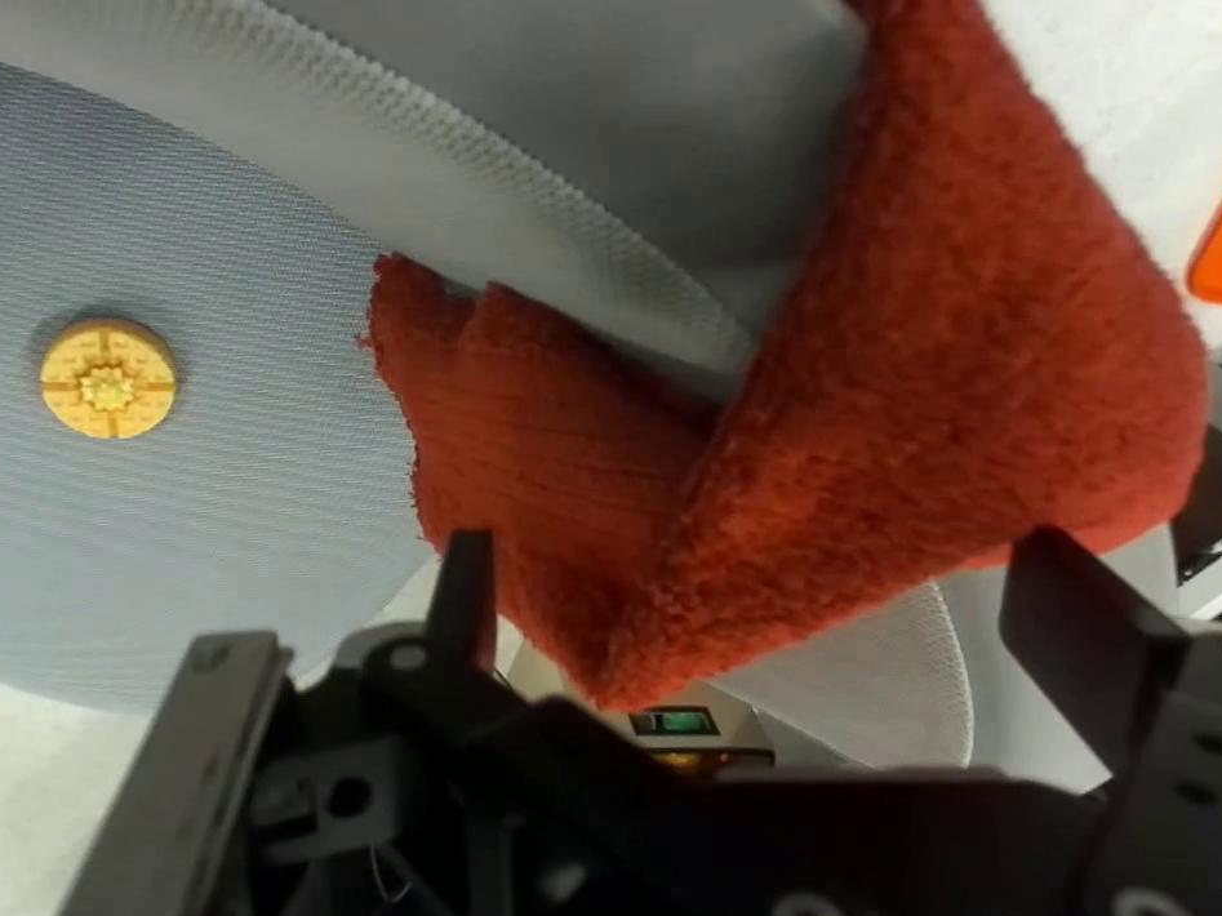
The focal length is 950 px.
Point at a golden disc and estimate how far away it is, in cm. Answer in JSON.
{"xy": [107, 378], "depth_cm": 57.3}
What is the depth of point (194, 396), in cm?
60.6
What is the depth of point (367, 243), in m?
0.581
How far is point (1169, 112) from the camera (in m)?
1.142
